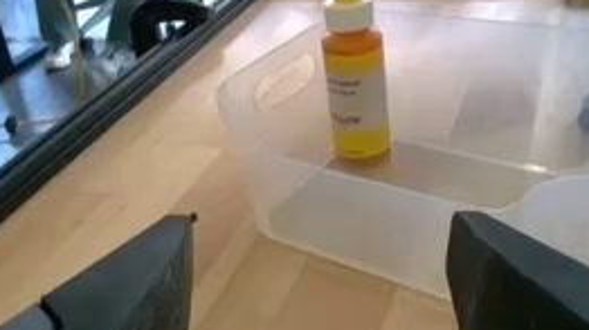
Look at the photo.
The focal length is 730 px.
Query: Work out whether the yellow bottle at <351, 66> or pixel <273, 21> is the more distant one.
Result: pixel <273, 21>
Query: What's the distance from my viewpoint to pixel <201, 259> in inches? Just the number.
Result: 14.8
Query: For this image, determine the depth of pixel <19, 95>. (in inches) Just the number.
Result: 107.8
